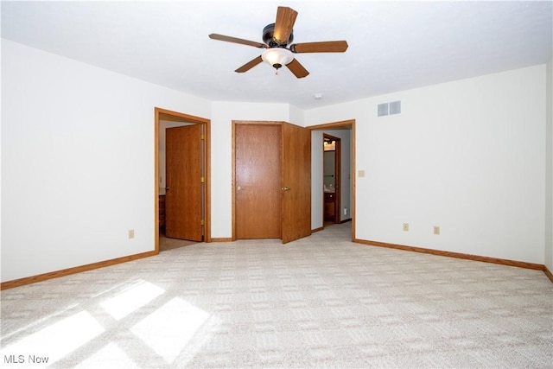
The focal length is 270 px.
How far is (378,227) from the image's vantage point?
177 inches

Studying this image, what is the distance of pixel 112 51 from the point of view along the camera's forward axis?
2.87m

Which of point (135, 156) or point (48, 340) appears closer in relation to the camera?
point (48, 340)

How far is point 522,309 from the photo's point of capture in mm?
2199

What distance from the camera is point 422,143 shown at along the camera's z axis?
4039 millimetres

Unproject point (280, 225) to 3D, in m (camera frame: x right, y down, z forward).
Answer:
(0.07, 0.76, 4.98)

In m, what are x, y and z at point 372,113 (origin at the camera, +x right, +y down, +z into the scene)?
(1.64, -1.20, 4.53)

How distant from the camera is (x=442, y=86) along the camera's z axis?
3848 millimetres

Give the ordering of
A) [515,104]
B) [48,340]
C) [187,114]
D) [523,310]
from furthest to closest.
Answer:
[187,114]
[515,104]
[523,310]
[48,340]

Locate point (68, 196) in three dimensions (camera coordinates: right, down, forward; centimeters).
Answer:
(-237, 14, 304)

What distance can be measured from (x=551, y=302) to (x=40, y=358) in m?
3.89

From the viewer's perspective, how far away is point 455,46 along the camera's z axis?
2.74 m

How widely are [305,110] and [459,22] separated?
3168 mm

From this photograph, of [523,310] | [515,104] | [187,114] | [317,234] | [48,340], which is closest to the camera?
[48,340]

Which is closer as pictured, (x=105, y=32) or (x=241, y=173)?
(x=105, y=32)

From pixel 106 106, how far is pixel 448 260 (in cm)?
492

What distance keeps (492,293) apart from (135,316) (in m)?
3.19

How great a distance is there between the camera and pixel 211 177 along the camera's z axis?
4.70 m

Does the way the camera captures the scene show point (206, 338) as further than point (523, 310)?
No

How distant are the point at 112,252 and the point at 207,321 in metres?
2.14

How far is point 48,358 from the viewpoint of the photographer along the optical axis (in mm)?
1599

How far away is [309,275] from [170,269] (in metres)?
1.69

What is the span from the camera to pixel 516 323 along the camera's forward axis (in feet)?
6.52
